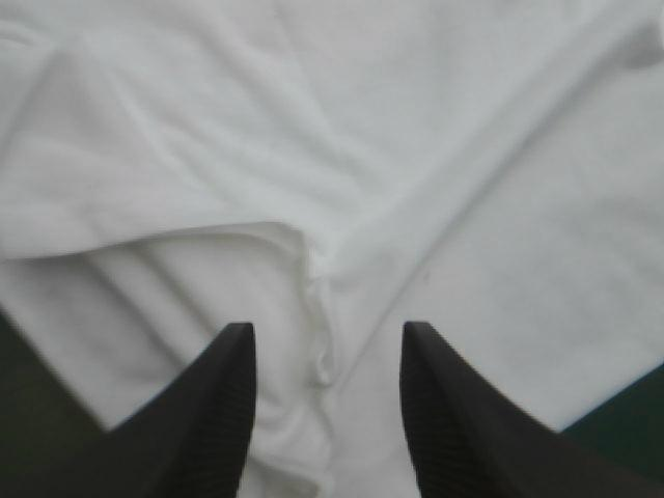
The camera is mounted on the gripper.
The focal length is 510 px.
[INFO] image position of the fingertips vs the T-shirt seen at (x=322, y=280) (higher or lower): lower
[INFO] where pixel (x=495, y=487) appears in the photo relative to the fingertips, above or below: below
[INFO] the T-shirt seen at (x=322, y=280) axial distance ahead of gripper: 11.0 cm
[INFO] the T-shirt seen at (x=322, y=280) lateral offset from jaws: 0.3 cm left
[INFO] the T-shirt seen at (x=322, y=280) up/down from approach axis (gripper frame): 3.6 cm down
